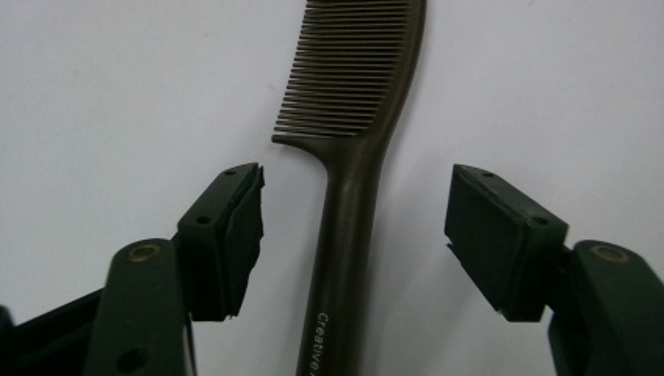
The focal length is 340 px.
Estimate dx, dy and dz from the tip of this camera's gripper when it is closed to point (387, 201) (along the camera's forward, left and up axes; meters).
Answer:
(0.018, -0.012, 0.002)

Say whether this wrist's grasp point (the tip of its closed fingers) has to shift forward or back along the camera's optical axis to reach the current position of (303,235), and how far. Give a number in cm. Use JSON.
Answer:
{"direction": "forward", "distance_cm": 2.1}

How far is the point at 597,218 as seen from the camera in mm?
119

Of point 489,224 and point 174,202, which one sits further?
point 174,202

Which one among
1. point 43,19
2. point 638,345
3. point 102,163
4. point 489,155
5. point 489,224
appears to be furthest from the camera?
point 43,19

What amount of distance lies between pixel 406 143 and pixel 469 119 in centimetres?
2.6

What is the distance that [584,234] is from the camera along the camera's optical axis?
0.390 feet

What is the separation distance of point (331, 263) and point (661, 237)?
0.11m

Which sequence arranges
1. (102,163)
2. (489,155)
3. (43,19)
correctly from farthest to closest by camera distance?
(43,19)
(102,163)
(489,155)

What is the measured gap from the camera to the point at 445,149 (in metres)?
0.13

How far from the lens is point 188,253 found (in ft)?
0.24

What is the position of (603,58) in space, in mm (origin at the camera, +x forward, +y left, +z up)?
(127, -103, 49)

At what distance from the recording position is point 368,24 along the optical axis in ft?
0.46

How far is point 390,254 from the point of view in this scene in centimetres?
12.8

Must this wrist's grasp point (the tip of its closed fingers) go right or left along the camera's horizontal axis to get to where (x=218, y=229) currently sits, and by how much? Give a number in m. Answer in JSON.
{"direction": "left", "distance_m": 0.034}

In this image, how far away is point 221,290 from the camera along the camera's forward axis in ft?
0.24

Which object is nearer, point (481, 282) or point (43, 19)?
point (481, 282)

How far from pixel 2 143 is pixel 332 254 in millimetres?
176

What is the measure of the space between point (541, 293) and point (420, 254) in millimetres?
55

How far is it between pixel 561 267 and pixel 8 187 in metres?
0.22

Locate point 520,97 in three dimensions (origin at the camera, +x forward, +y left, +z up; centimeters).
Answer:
(13.0, -7.3, 3.5)

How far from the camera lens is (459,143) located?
0.13m

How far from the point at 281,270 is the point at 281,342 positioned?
0.03m

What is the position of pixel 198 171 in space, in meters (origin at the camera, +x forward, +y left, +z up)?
(0.147, 0.058, 0.007)

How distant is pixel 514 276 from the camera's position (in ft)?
0.24

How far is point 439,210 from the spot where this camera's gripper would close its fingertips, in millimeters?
34

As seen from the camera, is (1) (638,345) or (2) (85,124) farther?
(2) (85,124)
